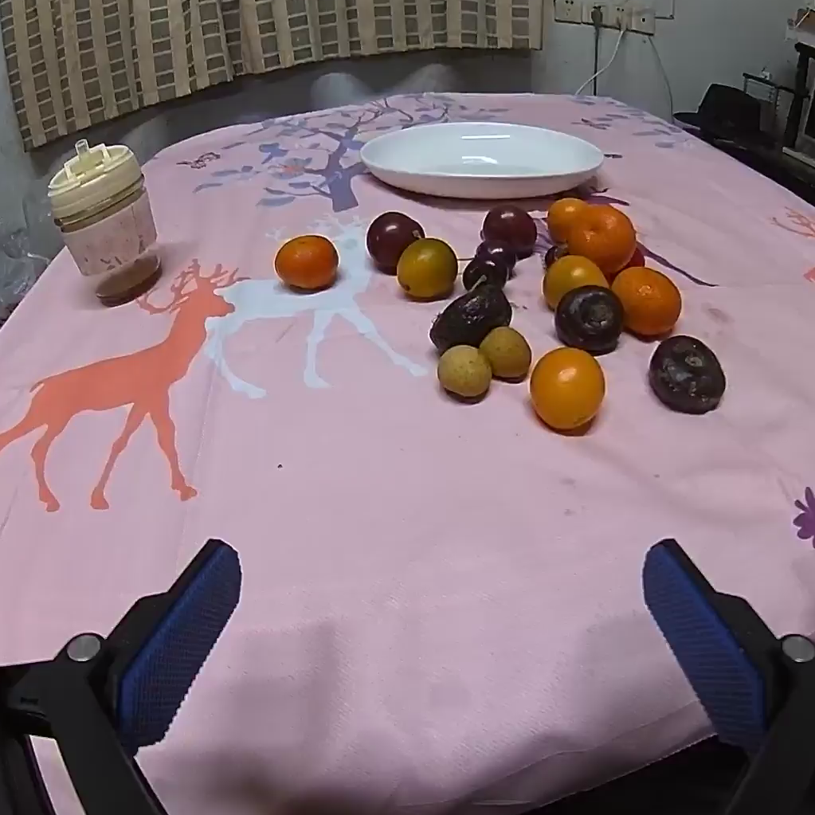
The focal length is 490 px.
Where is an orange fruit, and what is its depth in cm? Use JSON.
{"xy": [567, 382], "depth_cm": 21.0}
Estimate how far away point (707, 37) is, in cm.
106.5
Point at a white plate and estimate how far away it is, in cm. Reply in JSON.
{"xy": [444, 159], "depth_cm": 51.3}
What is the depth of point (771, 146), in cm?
99.4
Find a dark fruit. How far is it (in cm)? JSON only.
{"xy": [589, 314], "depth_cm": 25.2}
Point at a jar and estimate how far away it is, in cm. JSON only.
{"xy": [98, 198], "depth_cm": 27.2}
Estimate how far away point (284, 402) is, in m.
0.242
